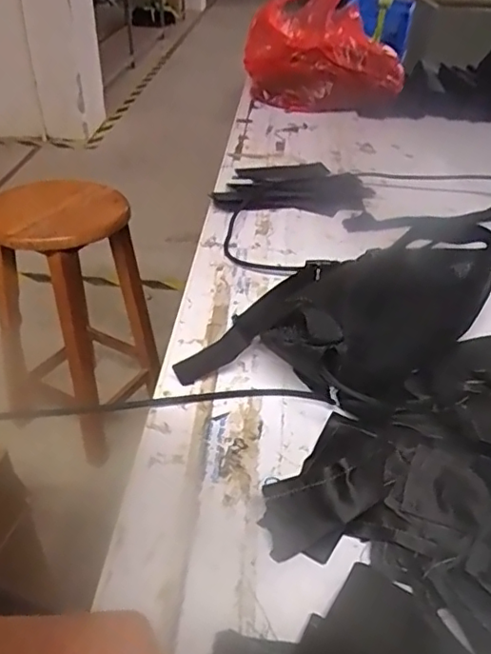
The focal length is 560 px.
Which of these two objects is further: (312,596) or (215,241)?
(215,241)

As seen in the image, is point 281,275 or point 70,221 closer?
point 281,275

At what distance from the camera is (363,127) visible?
113.2 centimetres

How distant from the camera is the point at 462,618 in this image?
0.319 meters

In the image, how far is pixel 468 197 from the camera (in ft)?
2.887

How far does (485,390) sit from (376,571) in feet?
0.637

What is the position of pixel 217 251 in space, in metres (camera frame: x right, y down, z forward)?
(-0.034, -0.092, 0.695)

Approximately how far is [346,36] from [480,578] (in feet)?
3.714

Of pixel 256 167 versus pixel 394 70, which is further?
pixel 394 70

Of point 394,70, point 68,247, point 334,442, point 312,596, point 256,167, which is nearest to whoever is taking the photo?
point 312,596

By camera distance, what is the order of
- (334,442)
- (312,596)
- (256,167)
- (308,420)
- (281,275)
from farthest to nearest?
(256,167)
(281,275)
(308,420)
(334,442)
(312,596)

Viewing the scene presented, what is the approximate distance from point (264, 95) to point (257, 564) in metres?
1.097

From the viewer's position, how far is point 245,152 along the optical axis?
39.46 inches

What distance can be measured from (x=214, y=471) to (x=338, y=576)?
0.117m

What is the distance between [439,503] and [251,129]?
3.004ft

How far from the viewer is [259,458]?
43.2 centimetres

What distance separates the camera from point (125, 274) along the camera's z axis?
4.145 feet

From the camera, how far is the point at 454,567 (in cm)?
32.9

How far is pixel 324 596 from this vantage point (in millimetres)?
345

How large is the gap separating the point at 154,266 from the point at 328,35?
1.413 m

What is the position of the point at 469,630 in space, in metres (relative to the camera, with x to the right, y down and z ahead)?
(0.127, 0.172, 0.316)

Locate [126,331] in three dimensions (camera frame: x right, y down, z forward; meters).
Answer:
(-0.441, 0.018, 2.099)

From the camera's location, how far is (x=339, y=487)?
0.378 metres
